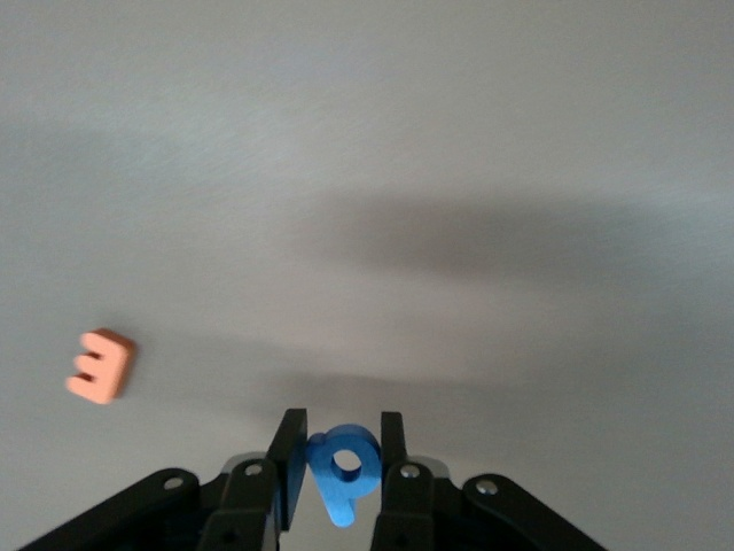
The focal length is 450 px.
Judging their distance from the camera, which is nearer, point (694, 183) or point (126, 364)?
point (694, 183)

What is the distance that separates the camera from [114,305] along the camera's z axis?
200 millimetres

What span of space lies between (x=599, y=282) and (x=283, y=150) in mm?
143

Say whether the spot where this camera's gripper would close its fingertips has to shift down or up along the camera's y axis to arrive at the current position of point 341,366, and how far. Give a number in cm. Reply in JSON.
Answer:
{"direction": "up", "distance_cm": 2.4}

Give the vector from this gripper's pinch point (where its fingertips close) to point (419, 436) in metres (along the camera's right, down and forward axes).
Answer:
(0.033, 0.009, 0.039)

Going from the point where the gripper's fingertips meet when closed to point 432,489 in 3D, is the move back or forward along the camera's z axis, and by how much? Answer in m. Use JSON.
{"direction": "back", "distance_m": 0.053}

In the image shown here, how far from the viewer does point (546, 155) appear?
0.178 m

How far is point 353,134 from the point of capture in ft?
0.592

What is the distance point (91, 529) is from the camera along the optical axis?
0.302 ft

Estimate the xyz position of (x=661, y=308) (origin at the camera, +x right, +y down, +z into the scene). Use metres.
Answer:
(0.123, 0.012, 0.186)

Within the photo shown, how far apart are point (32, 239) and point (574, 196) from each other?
0.235 meters

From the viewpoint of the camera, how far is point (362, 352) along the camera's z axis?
19.8cm

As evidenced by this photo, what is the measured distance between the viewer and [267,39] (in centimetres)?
17.5

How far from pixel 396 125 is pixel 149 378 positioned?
0.159 m

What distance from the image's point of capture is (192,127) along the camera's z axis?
0.602 feet

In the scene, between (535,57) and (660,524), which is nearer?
(535,57)

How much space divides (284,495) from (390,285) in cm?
9.4

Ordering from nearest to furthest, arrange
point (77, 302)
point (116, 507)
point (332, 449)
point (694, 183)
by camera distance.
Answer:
point (116, 507) < point (332, 449) < point (694, 183) < point (77, 302)

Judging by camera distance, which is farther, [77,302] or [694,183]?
[77,302]

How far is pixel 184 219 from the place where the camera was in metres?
0.191

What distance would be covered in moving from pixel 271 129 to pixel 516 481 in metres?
0.191

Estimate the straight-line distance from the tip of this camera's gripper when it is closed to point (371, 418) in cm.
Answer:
4.0

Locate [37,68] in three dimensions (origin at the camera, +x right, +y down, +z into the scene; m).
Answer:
(-0.138, -0.088, 0.182)

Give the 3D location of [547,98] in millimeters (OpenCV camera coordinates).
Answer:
(70, -72, 174)

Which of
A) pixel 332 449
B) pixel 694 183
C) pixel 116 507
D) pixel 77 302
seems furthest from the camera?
pixel 77 302

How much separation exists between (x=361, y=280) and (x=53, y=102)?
0.149 meters

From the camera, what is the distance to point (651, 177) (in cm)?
17.7
